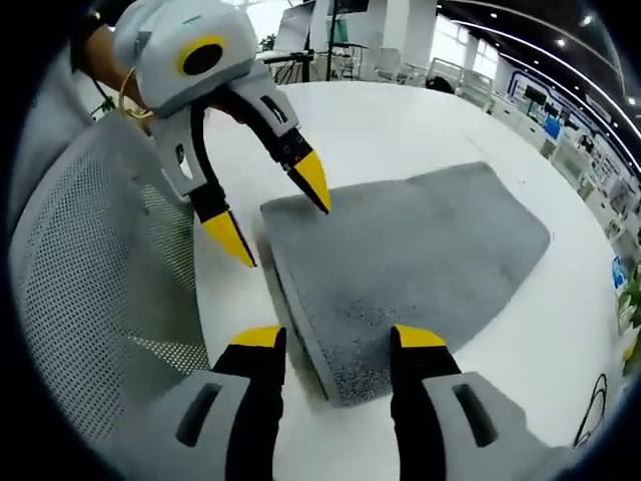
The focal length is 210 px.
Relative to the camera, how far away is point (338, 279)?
158mm

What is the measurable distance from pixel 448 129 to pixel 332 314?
493mm

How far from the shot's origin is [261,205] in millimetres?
196

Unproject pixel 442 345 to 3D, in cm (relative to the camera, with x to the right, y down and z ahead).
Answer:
(5.1, 5.1, 7.8)

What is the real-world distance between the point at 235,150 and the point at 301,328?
27.8cm

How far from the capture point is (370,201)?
21.5 cm

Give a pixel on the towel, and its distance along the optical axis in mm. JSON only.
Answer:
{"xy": [401, 261], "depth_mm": 172}

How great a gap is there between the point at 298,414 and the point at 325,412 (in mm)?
17

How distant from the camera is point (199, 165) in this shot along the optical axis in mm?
115

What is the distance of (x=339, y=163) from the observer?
0.878 ft

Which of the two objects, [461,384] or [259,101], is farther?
[259,101]

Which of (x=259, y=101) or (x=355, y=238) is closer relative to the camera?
(x=259, y=101)

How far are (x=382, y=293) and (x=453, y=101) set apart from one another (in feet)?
3.17

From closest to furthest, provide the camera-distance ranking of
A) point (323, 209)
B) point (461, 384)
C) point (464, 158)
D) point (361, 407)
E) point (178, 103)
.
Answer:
point (461, 384) → point (178, 103) → point (361, 407) → point (323, 209) → point (464, 158)

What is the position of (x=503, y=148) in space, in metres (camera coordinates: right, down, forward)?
(0.484, -0.240, 0.413)

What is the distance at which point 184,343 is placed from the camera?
0.12 meters

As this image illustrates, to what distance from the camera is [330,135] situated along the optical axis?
12.63 inches

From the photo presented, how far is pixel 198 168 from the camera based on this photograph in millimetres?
115
